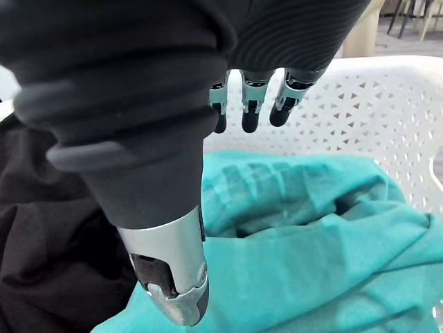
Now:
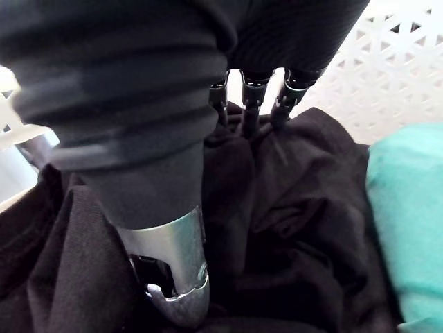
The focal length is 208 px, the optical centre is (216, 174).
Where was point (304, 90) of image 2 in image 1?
on the gripper
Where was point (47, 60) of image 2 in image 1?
on the gripper
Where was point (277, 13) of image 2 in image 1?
on the gripper
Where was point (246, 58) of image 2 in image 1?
on the gripper
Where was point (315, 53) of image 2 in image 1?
on the gripper
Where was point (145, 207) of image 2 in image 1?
on the gripper
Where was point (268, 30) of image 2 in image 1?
on the gripper
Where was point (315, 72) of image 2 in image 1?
on the gripper
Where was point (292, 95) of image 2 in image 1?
on the gripper
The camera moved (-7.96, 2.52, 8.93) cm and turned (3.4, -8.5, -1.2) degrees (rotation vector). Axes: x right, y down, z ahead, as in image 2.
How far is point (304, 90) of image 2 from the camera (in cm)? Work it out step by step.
In image 1: it moves with the camera, so can't triangulate
Estimated depth ~ 11.3 cm
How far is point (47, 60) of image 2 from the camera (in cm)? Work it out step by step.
In image 1: it moves with the camera, so can't triangulate
Estimated depth ~ 4.0 cm
